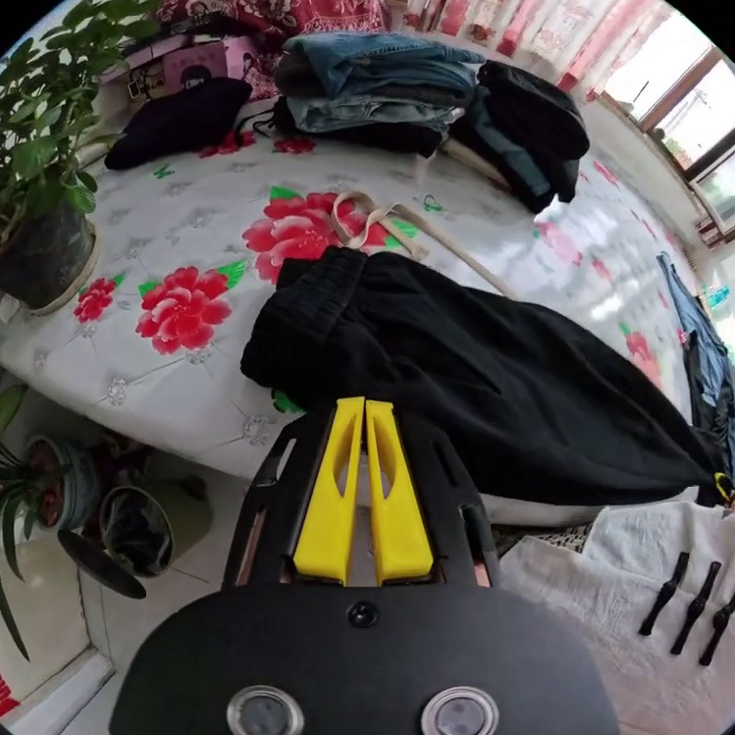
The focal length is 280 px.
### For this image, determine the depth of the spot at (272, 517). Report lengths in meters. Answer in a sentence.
The camera is separated from the spot at (272, 517) by 0.065 m.

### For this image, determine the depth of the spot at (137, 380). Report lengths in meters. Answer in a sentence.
The camera is separated from the spot at (137, 380) by 0.231 m.

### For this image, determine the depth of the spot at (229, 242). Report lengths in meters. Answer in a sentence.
The camera is separated from the spot at (229, 242) by 0.308 m.

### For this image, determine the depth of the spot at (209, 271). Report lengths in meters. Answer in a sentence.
The camera is separated from the spot at (209, 271) by 0.291 m.

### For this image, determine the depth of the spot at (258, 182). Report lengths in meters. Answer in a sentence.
The camera is separated from the spot at (258, 182) by 0.352 m.

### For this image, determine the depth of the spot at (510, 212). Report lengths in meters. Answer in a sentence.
The camera is separated from the spot at (510, 212) by 0.454 m.

